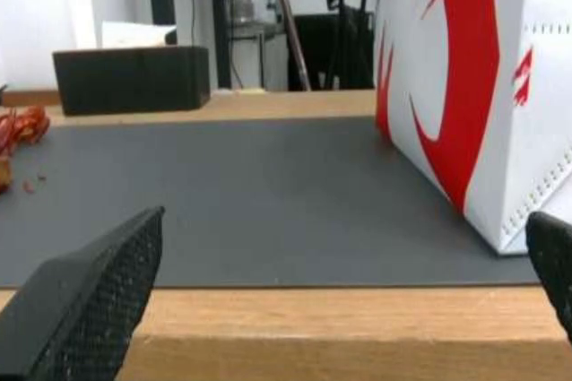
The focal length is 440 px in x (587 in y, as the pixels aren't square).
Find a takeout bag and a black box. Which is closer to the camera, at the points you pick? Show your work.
Takeout bag: at (555, 36), depth ≈ 21.2 cm
Black box: at (149, 79), depth ≈ 68.8 cm
Comparison: 21.2 < 68.8
Answer: takeout bag
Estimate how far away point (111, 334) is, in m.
0.092
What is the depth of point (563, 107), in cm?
22.0
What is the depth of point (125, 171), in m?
0.425
